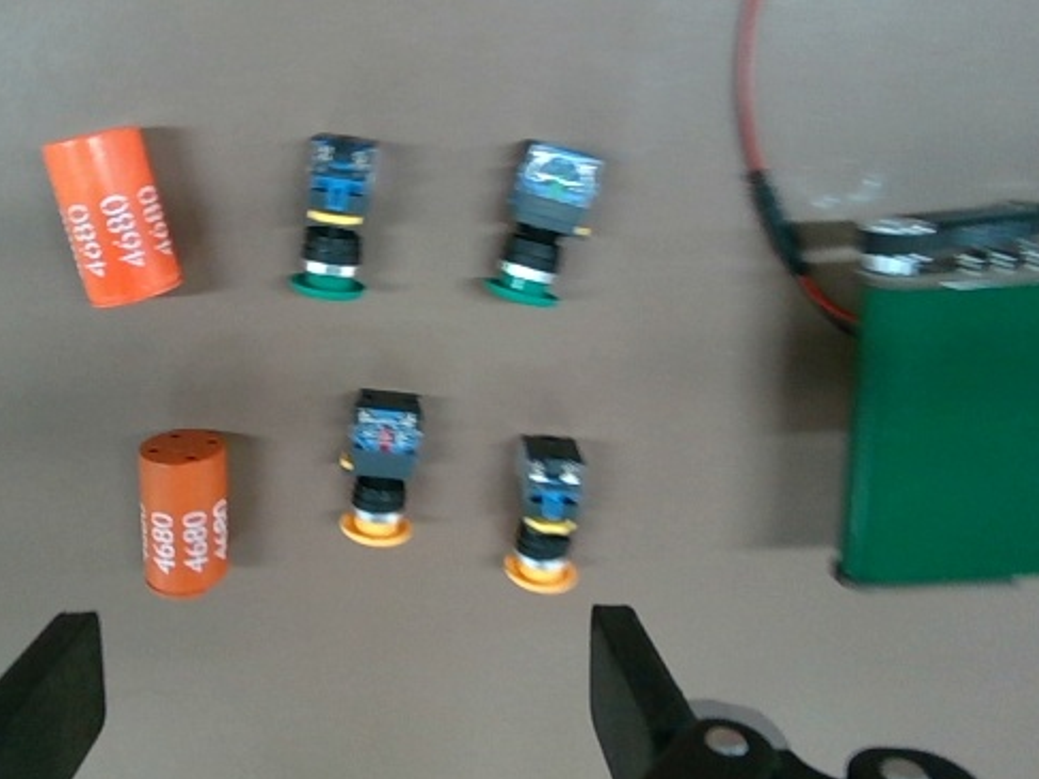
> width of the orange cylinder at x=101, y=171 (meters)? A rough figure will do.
0.05
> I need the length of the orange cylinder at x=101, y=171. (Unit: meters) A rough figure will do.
0.08
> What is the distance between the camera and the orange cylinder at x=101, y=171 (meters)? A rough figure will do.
0.38
